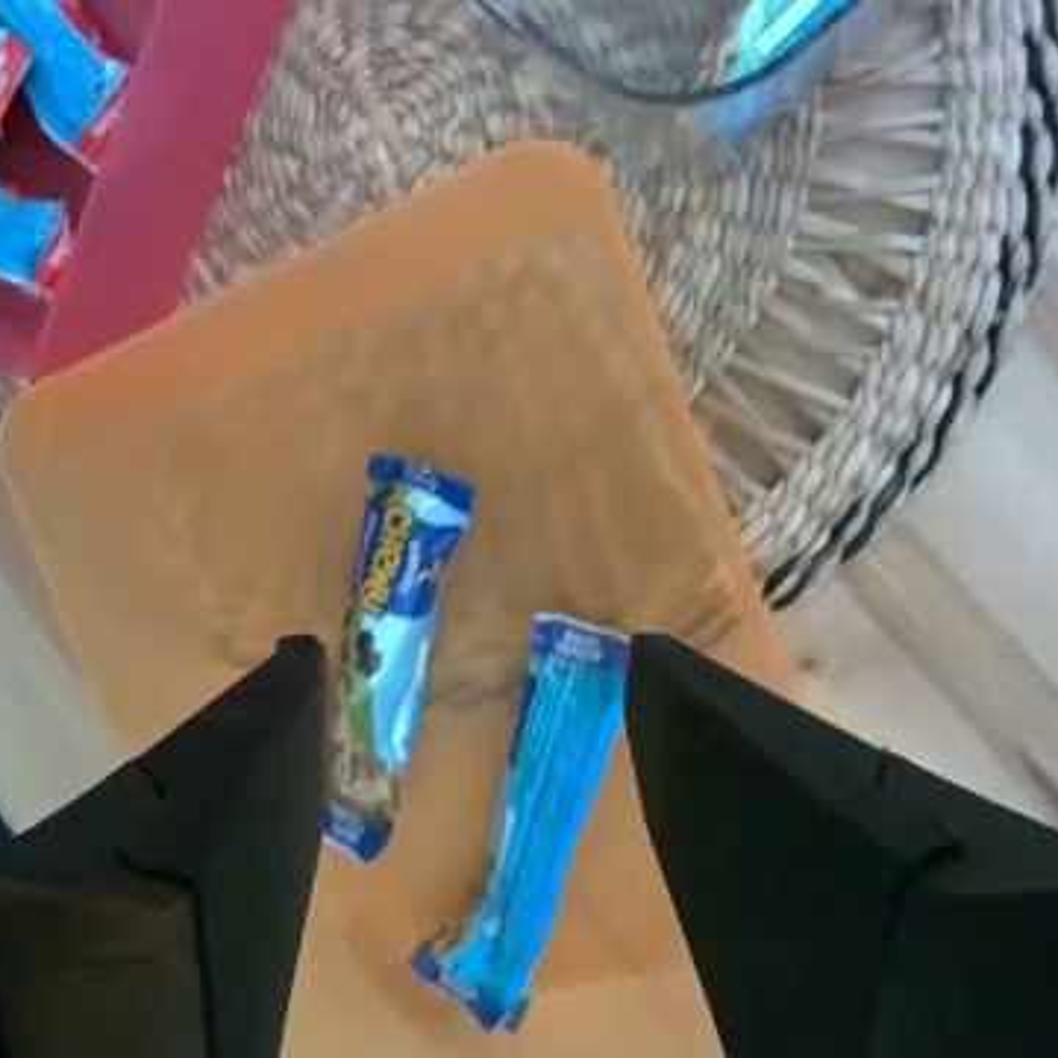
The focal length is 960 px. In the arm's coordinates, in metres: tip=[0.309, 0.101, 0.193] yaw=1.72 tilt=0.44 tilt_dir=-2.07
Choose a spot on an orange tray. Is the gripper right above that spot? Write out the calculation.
Orange tray: at (207, 530)
Spot straight below the gripper: (667, 524)
Error right in the picture ≈ -0.156 m
Error up in the picture ≈ -0.007 m
Picture right, in the arm's axes = (cos(yaw), sin(yaw)) = (cos(1.72), sin(1.72)) = (-0.149, 0.989)
Picture up, in the arm's axes = (-sin(yaw), cos(yaw)) = (-0.989, -0.149)
Move = error right × picture right + error up × picture up = -0.156 × (-0.149, 0.989) + (-0.007) × (-0.989, -0.149) = (0.030, -0.153) m
Target = tip + move = (0.309, 0.101) + (0.030, -0.153) = (0.339, -0.052) m
Length of the move = √(0.030² + (-0.153)²) = 0.156 m
Lined up (within 0.02 m)? 0.156 ≥ 0.02, so no
